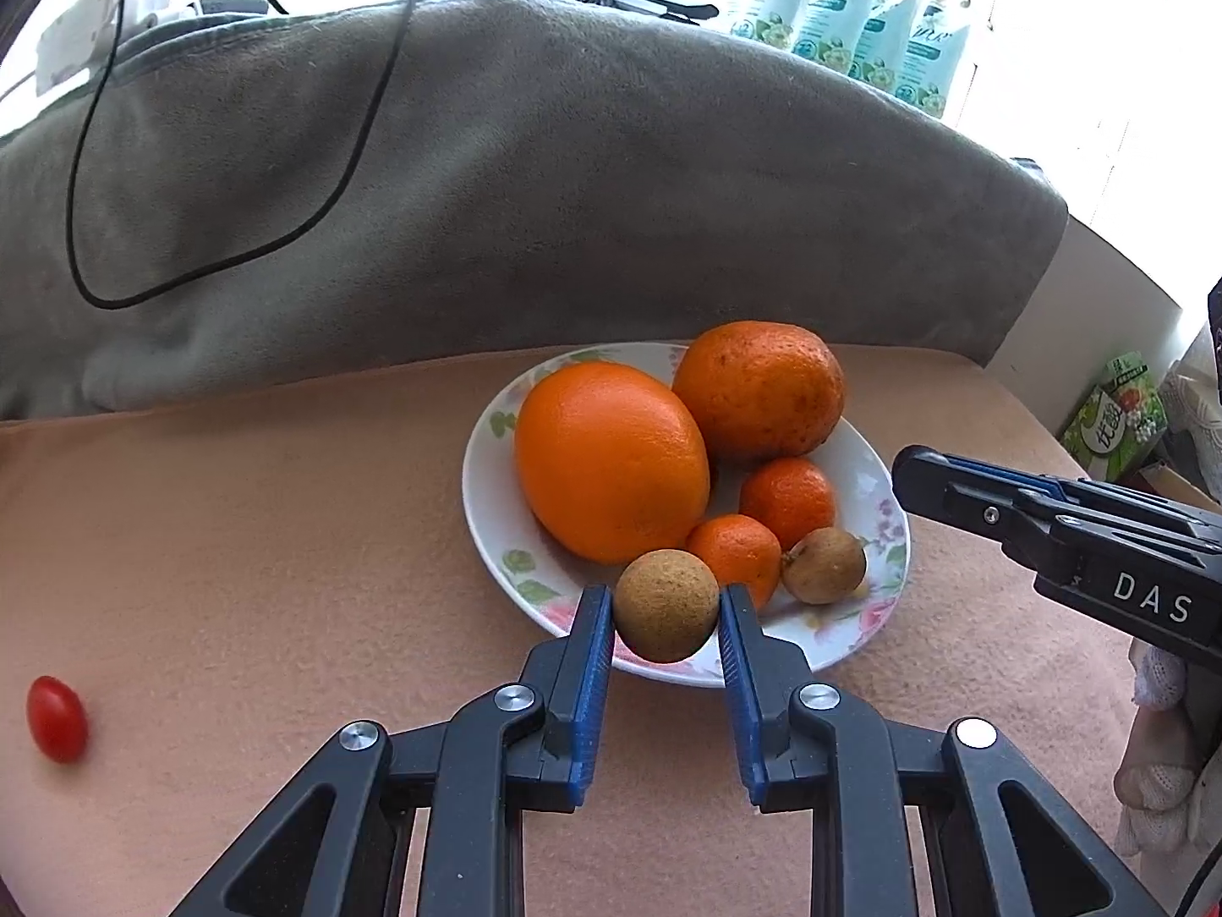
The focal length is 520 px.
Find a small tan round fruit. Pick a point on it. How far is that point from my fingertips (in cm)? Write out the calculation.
Where the fingertips would meet: pixel (666, 600), depth ≈ 13.1 cm
Small tan round fruit: pixel (665, 603), depth ≈ 11.0 cm
Forward = object depth − fingertip depth = 11.0 − 13.1 = -2.1 cm
Right of the fingertips ≈ 0.0 cm
Down from the fingertips ≈ -0.5 cm
Distance = √(forward² + right² + down²) = √((-2.1)² + 0.0² + (-0.5)²) = 2.2 cm
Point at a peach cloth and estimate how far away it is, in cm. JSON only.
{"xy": [242, 576], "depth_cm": 14.8}
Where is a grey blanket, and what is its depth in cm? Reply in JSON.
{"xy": [571, 172], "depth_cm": 19.1}
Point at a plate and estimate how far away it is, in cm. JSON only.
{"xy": [542, 576], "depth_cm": 16.2}
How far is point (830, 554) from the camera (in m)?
0.17
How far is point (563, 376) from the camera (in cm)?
17.5
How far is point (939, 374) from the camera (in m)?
0.37
